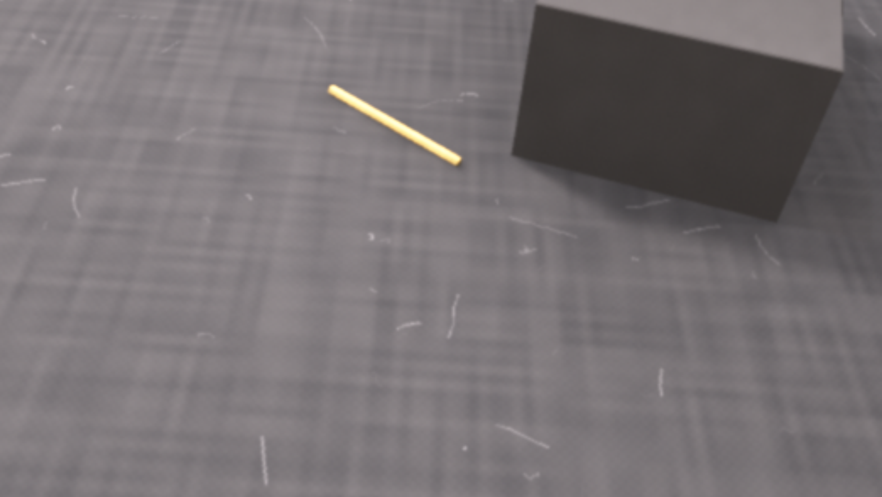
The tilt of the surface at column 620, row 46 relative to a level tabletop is 90 degrees.
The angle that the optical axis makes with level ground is 47 degrees.
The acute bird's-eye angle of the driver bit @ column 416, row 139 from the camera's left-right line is 38 degrees.
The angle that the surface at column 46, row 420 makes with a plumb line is 90 degrees.
